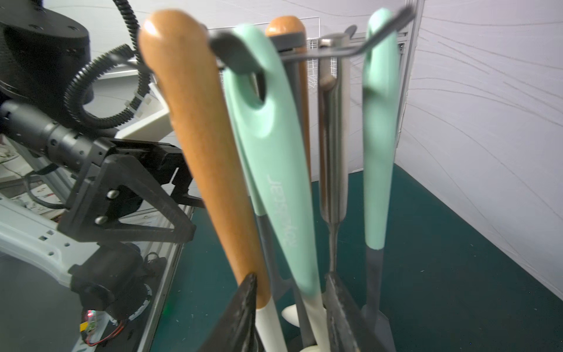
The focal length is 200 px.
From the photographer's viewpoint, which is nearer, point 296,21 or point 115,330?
point 296,21

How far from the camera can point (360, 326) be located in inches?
2.52

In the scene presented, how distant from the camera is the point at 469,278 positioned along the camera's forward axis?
0.399 meters

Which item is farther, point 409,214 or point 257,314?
point 409,214

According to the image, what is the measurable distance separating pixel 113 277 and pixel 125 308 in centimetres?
7.6

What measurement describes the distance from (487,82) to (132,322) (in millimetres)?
832

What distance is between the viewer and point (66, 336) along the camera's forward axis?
0.372 meters

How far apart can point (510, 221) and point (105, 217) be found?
666 mm

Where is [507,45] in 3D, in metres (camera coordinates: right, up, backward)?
(0.409, 0.221, -0.368)

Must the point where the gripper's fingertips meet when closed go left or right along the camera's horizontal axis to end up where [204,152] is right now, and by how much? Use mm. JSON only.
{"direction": "left", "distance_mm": 29}

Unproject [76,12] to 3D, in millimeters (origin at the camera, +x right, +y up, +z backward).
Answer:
(-435, 302, -404)

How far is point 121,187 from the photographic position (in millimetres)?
153

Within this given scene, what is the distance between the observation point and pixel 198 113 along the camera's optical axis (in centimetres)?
6.1

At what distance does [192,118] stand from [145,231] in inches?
5.50

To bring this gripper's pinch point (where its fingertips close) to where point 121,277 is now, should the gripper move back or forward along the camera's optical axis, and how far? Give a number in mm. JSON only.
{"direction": "forward", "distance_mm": 233}

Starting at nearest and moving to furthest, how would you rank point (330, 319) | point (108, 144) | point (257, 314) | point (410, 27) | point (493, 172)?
point (330, 319), point (257, 314), point (108, 144), point (493, 172), point (410, 27)

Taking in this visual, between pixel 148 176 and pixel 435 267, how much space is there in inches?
21.13

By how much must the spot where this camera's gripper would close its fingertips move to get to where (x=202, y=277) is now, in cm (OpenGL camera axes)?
(-19.5, -17.4, -35.2)

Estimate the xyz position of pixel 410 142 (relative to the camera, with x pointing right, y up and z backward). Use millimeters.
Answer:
(398, 88, -647)

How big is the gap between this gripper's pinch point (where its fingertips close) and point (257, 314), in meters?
0.029

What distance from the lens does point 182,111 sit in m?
0.060

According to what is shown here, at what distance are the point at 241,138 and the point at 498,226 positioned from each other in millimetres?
621

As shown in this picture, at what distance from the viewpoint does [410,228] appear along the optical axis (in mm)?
514

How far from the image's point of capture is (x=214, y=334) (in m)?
0.061

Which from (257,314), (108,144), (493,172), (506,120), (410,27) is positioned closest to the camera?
(257,314)

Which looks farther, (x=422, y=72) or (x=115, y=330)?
(x=422, y=72)

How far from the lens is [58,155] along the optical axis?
182 mm
